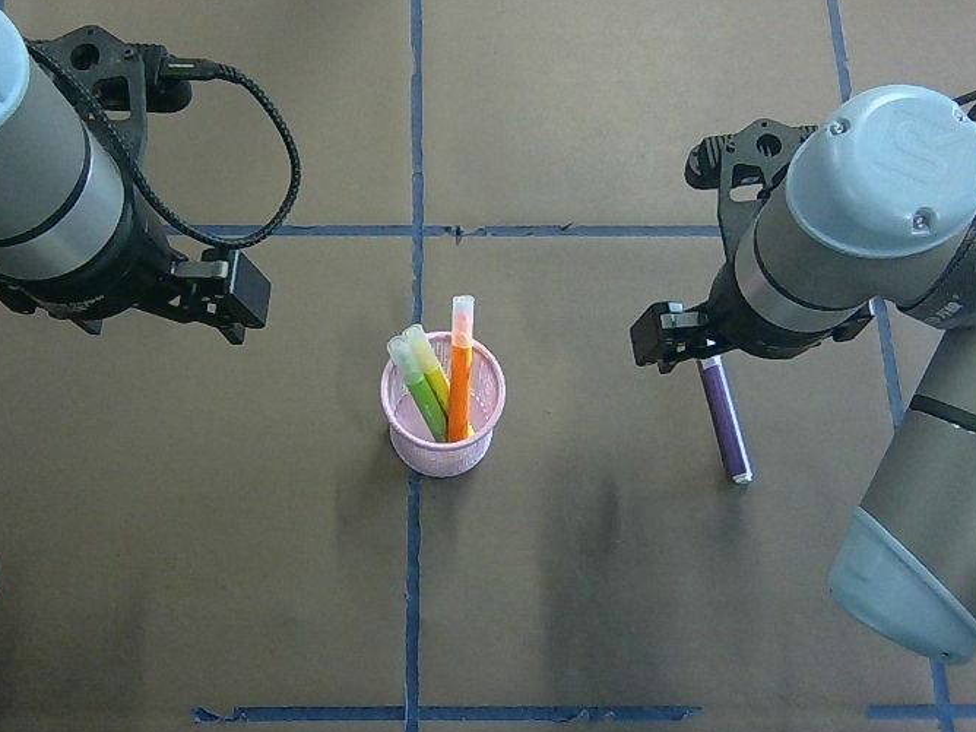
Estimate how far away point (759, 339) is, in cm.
61.1
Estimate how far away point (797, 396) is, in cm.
85.0
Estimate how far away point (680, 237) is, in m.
0.894
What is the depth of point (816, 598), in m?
0.789
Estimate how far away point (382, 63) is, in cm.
96.2
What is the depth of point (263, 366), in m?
0.852
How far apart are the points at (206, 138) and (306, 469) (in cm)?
32.9
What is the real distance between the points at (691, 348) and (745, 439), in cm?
17.7
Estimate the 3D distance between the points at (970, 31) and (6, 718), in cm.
103.5
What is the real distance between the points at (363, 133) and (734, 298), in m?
0.443
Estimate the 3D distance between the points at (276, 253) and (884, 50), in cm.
60.6
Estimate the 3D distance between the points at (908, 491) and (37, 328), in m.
0.684
